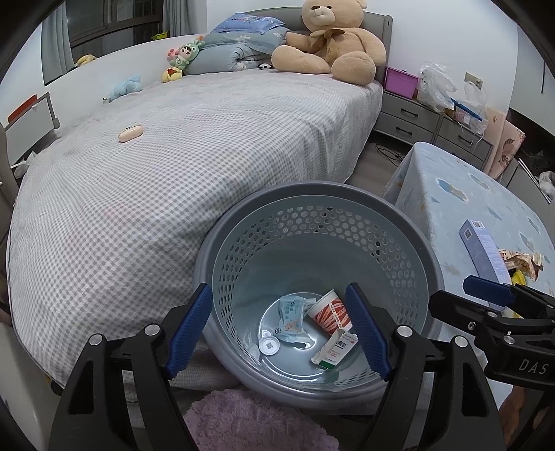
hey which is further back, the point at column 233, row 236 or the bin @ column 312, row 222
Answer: That would be the bin @ column 312, row 222.
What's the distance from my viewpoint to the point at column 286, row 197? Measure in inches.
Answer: The camera is 11.1 inches from the point at column 286, row 197.
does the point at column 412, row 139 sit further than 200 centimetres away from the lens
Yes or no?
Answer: no
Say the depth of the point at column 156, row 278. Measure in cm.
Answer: 16.8 centimetres.
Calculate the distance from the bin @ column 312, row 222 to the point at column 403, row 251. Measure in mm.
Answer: approx 141 millimetres
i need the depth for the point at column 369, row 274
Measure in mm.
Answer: 314 millimetres, roughly.
